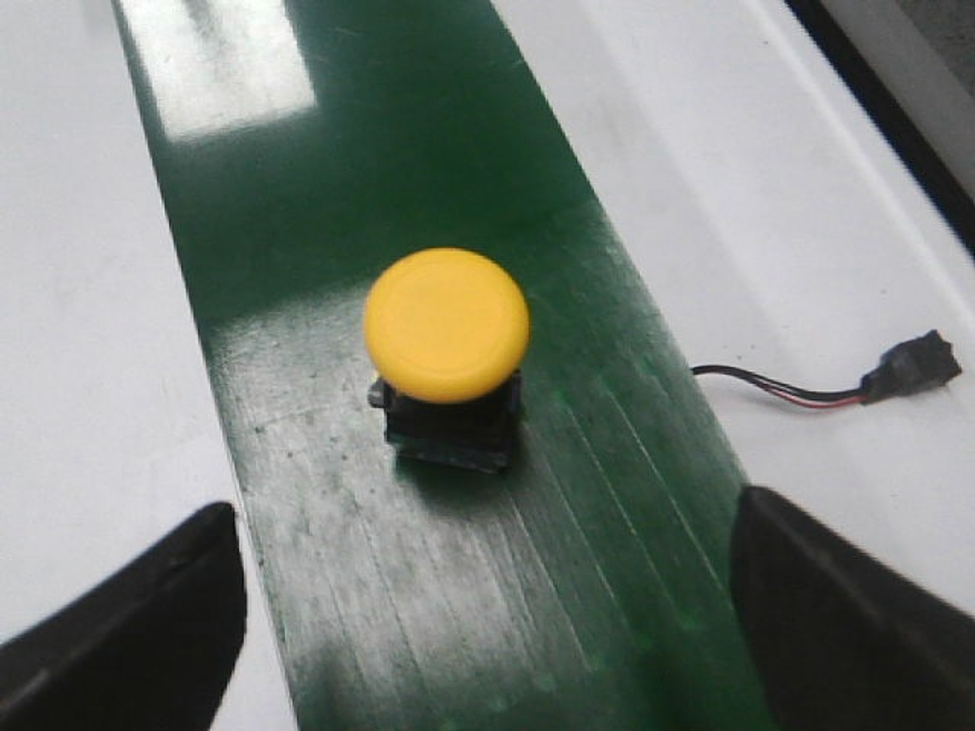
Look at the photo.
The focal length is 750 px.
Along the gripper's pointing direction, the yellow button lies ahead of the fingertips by 5.8 cm.
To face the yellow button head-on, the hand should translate 1.2 cm left and 2.1 cm up.
